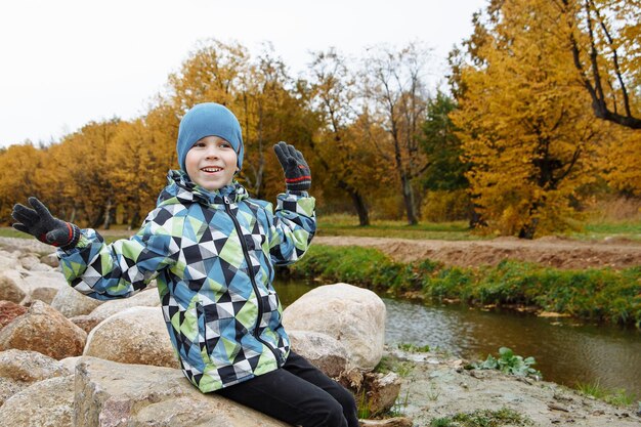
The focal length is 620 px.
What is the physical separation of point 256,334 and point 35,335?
315 centimetres

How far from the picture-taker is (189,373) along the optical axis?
2834 millimetres

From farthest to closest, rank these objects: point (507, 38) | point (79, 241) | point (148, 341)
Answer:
point (507, 38) → point (148, 341) → point (79, 241)

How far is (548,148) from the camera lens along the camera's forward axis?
19.3 m

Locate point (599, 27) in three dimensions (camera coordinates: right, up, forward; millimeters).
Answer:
(5854, 3910, 13031)

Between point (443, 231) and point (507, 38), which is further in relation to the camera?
point (443, 231)

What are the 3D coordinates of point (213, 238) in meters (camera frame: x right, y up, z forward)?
(-0.48, -0.11, 2.81)

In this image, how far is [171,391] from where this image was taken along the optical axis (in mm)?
2867

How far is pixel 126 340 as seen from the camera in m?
4.52

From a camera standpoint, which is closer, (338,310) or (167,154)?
(338,310)

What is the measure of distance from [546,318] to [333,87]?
26476 millimetres

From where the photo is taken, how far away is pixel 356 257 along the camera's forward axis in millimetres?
18781

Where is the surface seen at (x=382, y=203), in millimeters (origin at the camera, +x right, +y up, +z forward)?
(4432, 733, 44438)

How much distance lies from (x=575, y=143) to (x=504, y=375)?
1385 centimetres

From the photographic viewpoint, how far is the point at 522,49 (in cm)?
1827

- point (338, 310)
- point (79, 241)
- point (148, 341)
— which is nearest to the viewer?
point (79, 241)

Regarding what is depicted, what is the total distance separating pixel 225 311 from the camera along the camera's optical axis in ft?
8.88

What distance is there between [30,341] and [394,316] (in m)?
8.56

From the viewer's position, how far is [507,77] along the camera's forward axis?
18.3 meters

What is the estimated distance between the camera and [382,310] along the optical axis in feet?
23.1

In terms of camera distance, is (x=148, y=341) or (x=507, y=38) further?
(x=507, y=38)

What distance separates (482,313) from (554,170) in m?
9.26

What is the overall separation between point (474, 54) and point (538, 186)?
1565 centimetres
